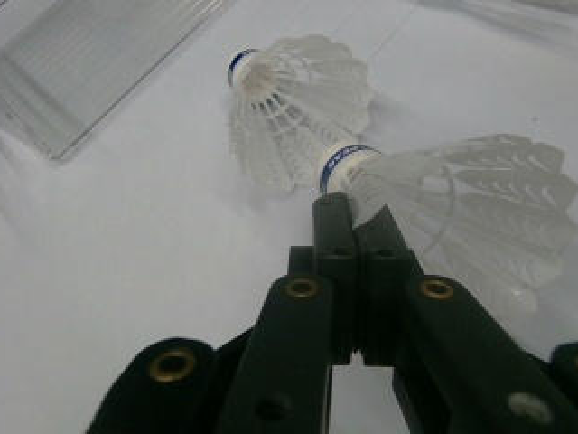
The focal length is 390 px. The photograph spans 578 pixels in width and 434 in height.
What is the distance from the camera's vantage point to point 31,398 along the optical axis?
0.177 metres

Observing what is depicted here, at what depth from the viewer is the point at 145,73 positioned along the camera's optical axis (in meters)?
0.253

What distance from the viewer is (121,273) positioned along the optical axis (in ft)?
0.627

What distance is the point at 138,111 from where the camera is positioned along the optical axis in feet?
0.785

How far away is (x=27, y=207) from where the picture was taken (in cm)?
23.3

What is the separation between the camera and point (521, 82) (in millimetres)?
168

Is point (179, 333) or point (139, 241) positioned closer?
point (179, 333)

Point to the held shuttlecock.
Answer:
(439, 194)

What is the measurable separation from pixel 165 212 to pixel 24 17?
10.46 inches

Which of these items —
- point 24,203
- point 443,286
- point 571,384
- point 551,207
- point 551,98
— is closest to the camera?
point 571,384

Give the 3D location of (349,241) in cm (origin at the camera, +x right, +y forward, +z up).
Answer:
(1.4, 8.7, -0.5)

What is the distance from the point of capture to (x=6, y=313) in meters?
0.204

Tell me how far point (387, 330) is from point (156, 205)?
15.3cm

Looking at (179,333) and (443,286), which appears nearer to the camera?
(443,286)

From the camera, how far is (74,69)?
0.279 meters

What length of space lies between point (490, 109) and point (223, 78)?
145mm

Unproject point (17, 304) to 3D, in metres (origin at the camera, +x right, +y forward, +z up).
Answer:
(-0.135, 0.204, -0.044)

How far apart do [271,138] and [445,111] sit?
80mm
